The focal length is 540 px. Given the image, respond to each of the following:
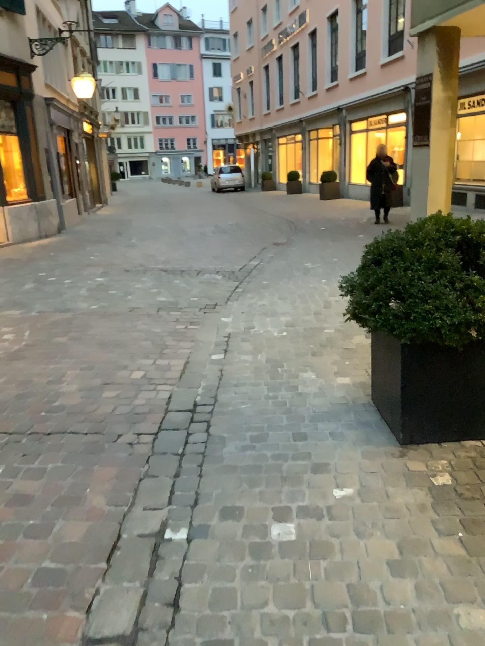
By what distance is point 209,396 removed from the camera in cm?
321

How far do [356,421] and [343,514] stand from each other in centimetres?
79

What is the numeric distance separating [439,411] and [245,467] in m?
0.93

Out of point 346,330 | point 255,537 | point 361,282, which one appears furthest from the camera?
point 346,330

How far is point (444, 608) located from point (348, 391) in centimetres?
161

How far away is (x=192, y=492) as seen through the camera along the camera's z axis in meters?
2.26

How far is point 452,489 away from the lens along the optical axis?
214cm

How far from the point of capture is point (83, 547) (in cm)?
193

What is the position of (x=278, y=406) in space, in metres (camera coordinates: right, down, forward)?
(0.20, 0.51, 3.01)

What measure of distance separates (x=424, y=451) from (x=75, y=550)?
1.52 metres

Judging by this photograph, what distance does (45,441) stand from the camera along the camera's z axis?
2.69 metres

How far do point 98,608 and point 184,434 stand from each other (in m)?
1.14

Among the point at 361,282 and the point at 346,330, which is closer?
the point at 361,282

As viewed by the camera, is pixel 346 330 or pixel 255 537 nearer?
pixel 255 537

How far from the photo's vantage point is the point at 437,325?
2.21m

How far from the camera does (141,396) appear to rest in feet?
10.6

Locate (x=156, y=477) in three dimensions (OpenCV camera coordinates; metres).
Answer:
(-0.37, 0.71, 2.38)

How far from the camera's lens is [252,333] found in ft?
14.2

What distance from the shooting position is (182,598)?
5.58ft

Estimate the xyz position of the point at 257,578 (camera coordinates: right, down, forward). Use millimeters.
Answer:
(53, 854, 1752)

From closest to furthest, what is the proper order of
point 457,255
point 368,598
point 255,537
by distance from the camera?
point 368,598
point 255,537
point 457,255

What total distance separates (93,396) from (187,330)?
4.44 feet
